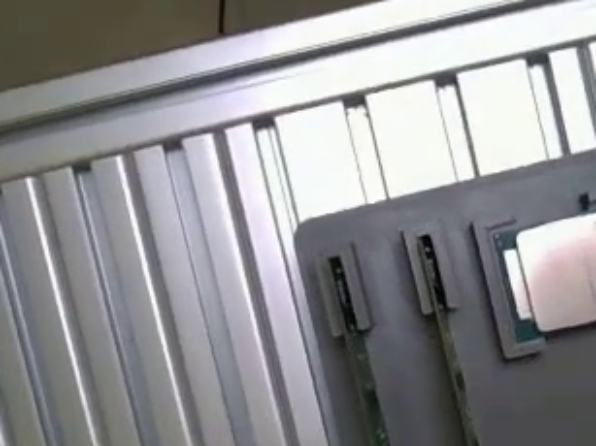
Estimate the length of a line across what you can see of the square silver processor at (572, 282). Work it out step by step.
Actual size ≈ 4.2 cm
Edge pixels: (559, 222), (582, 324)
Size in the image = sqrt((582 - 559)^2 + (324 - 222)^2) = 105 px
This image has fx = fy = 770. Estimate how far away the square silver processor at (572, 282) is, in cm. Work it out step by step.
Depth = focal length * actual size / size in the image = 770 * 4.2 / 105 = 30.8 cm
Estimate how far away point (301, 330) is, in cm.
33.1
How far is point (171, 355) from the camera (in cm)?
33.2
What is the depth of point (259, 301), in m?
0.33
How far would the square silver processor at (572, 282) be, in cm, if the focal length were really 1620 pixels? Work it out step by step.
Depth = focal length * actual size / size in the image = 1620 * 4.2 / 105 = 64.8 cm
